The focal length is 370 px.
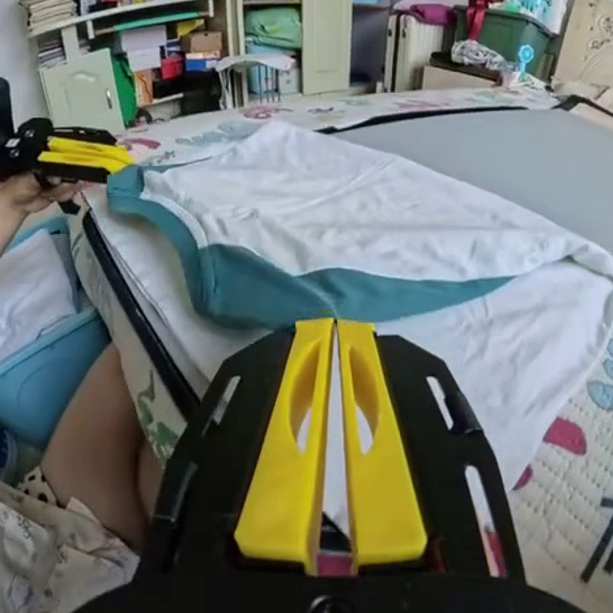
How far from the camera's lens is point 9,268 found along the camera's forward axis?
88.8 cm

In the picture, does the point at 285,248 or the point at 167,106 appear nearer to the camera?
the point at 285,248

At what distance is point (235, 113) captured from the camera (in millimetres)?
920

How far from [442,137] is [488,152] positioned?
102mm

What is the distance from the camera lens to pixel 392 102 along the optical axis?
1.018 metres

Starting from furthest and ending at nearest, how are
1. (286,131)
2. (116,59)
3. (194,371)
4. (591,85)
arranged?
(116,59), (591,85), (286,131), (194,371)

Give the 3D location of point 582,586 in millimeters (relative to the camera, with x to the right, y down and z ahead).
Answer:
(164, 166, 143)

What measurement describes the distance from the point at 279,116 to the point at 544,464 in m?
0.890

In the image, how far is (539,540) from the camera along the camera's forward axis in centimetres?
17.0

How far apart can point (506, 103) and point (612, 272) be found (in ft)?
4.247

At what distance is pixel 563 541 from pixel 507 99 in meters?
1.727

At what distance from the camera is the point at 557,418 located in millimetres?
233

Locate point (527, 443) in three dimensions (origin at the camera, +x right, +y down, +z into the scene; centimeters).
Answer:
(15.3, 9.4, 21.8)

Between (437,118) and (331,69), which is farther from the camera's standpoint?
(331,69)

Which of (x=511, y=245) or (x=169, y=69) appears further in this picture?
(x=169, y=69)

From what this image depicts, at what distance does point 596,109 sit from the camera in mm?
1455

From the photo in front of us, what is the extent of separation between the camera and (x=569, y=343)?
27.7cm

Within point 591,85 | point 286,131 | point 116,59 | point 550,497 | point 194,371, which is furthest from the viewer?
point 116,59

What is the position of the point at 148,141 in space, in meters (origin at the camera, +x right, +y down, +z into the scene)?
(-0.342, -0.356, 0.728)

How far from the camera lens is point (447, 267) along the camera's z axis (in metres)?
0.332

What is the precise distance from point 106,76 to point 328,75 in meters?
1.890

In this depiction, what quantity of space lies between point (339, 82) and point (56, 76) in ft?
7.793

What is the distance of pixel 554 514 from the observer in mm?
181
